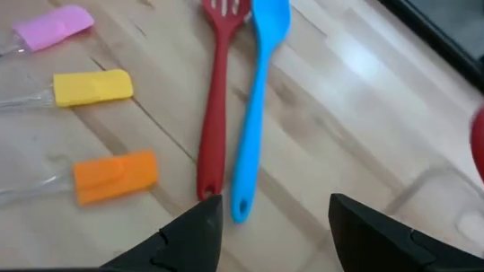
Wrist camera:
I want to know the distance between the gripper fingertips and the red slotted spoon at (209, 171). Give it in cm.
14.4
Along the gripper's forward direction, how far do the fingertips have left to the blue spoon at (273, 26) in cm?
25.2
Would the tool's pointing direction hit within 5 cm of the blue spoon at (273, 26)?
No.
